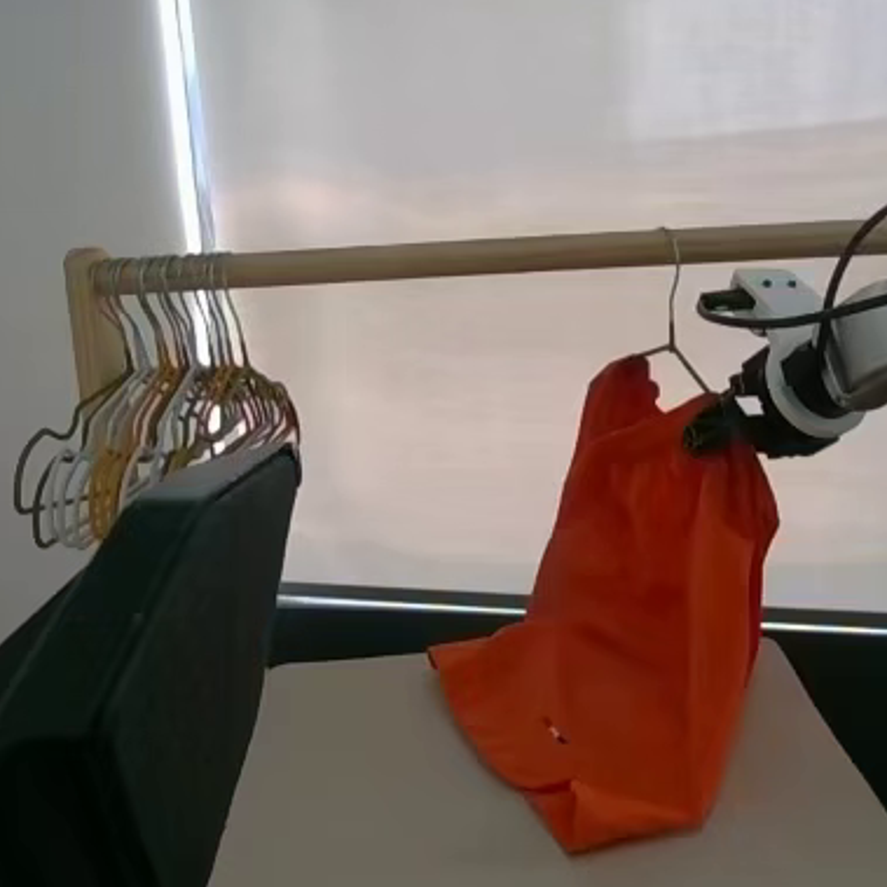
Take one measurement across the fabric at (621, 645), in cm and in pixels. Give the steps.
True size ≈ 25.5 cm
Edges: (530, 799), (741, 445)
Size in the image = √((741 − 530)² + (799 − 445)²) = 412 px
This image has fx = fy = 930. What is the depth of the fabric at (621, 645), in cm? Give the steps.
Depth = focal length × true size / size in the image = 930 × 25.5 / 412 = 57.6 cm
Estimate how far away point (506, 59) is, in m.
0.917
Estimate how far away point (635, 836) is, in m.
0.476
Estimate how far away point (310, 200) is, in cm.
98.2
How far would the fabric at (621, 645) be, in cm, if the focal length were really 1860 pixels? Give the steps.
Depth = focal length × true size / size in the image = 1860 × 25.5 / 412 = 115.1 cm
